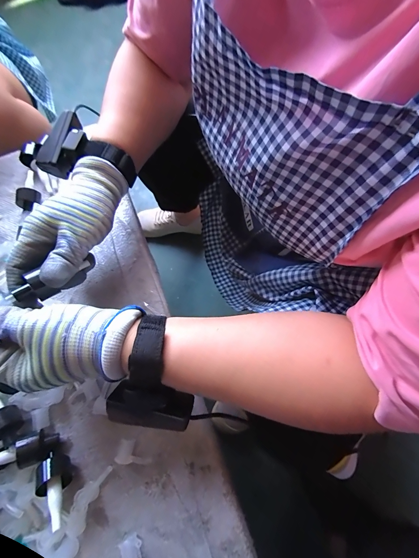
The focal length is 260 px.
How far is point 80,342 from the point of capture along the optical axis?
0.638 ft

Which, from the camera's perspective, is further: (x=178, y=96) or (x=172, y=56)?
(x=178, y=96)

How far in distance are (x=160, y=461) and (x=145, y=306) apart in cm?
16.9

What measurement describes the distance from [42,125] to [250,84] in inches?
22.36

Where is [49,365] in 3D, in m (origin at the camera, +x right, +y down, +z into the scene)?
(-0.121, 0.065, 0.193)

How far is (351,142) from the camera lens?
14.6 centimetres

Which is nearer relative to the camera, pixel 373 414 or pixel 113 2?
pixel 373 414

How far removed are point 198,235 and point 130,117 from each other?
17.58 inches

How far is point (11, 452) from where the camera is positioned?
252mm

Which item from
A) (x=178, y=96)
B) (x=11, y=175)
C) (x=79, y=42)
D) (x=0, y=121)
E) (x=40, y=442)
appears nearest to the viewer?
(x=40, y=442)

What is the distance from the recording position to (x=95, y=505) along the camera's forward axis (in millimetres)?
254

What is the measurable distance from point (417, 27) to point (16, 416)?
1.408ft

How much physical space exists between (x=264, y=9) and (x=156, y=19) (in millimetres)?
149

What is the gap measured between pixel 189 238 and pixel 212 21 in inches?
23.82

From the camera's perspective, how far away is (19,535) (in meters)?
0.242

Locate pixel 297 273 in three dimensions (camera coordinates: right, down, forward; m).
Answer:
(0.109, -0.006, 0.316)

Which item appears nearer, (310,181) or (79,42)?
(310,181)

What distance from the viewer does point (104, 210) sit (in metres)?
0.267

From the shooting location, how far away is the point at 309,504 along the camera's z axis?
0.605 m

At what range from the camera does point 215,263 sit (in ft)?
1.635

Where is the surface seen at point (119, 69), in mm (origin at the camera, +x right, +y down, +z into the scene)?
(-110, -255, 311)

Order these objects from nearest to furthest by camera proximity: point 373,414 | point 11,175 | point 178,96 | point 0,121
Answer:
point 373,414 → point 178,96 → point 11,175 → point 0,121

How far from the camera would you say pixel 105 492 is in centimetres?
25.8
